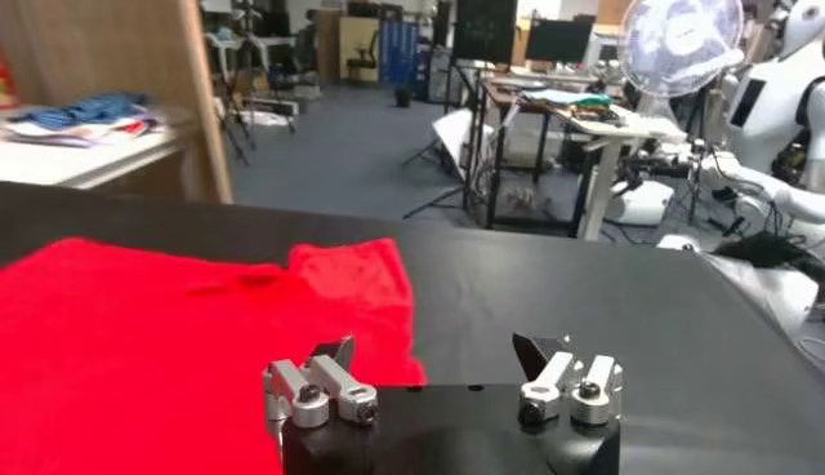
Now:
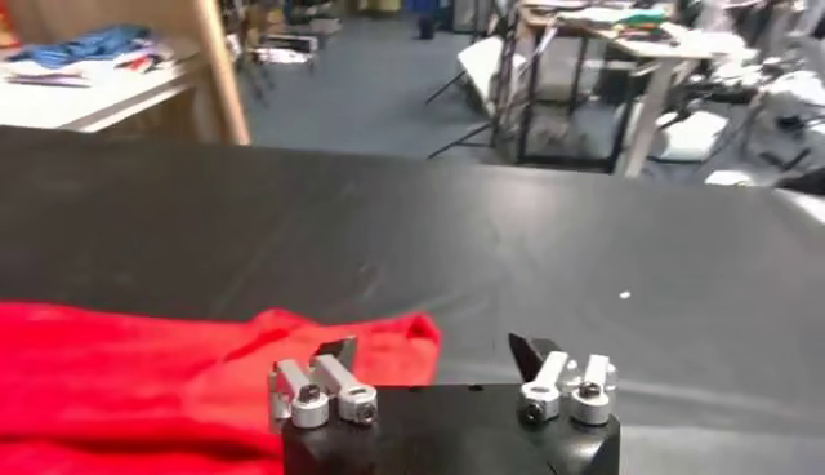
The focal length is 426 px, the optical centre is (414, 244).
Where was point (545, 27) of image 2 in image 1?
[510, 104]
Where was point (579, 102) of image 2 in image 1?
[544, 169]
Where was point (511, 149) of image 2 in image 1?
[481, 211]
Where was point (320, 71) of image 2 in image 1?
[300, 134]
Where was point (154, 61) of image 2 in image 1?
[149, 125]
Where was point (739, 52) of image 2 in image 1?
[674, 133]
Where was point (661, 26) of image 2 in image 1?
[610, 108]
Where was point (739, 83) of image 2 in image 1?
[675, 159]
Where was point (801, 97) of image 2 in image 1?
[726, 173]
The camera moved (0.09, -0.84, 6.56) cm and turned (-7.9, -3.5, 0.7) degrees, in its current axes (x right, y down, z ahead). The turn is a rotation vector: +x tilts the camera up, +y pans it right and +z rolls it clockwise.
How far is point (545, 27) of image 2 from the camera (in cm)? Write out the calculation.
In image 1: (510, 104)
Lens distortion: small
With the camera's turn undone = (510, 104) rotated by (7.9, 3.5, -0.7) degrees = (542, 31)
Shift in y = 31 - 27 = 4 px, too small to triangulate
Depth by eye ~ 185.1 cm
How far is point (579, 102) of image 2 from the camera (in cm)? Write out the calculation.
In image 1: (544, 169)
Lens distortion: small
With the camera's turn undone = (544, 169) rotated by (7.9, 3.5, -0.7) degrees = (577, 102)
Shift in x = 577 - 579 = -2 px, too small to triangulate
Depth by eye ~ 333.9 cm
